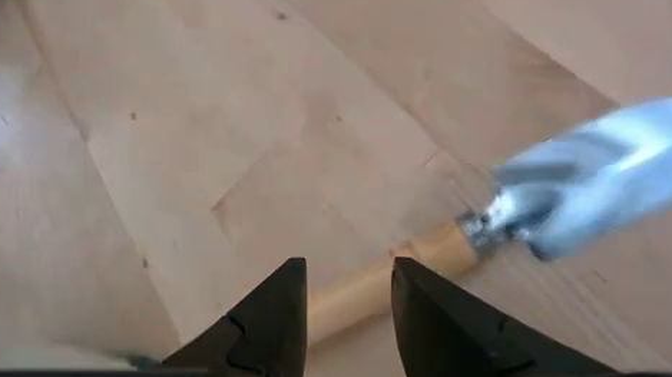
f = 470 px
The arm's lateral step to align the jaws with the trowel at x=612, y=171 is 3.1 in right.
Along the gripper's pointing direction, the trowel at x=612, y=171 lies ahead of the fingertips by 1.2 in.
